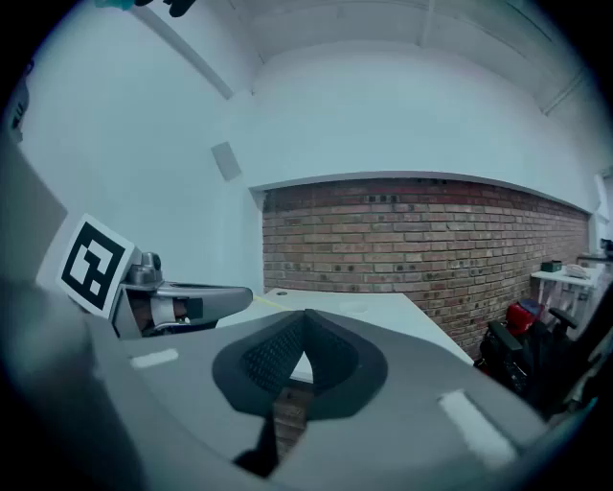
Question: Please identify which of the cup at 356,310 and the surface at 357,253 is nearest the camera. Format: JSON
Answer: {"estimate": "cup at 356,310"}

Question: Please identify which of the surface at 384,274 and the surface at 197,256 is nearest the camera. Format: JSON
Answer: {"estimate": "surface at 197,256"}

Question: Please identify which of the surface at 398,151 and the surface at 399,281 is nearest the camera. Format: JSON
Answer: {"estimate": "surface at 398,151"}

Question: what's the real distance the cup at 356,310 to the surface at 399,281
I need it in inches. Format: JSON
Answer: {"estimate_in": 14.6}

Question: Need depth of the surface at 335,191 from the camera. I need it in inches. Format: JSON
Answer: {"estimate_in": 34.3}

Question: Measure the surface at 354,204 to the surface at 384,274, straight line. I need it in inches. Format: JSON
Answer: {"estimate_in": 18.0}

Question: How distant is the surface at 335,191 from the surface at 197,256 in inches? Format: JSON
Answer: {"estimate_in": 35.1}

